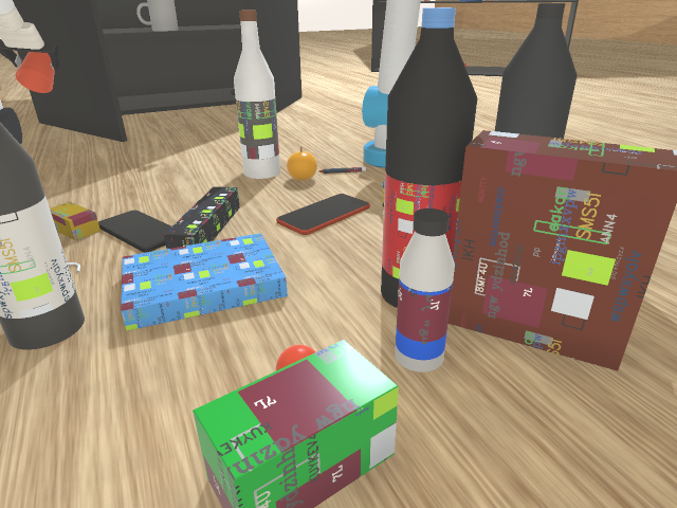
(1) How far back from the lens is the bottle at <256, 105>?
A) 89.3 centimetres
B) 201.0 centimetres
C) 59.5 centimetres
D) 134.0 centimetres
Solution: A)
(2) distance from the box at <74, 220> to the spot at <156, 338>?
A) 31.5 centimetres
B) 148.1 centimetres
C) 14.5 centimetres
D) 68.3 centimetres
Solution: A)
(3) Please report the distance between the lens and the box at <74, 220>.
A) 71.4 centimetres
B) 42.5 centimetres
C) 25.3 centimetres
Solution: A)
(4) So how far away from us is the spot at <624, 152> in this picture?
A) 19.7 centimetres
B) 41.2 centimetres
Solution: B)
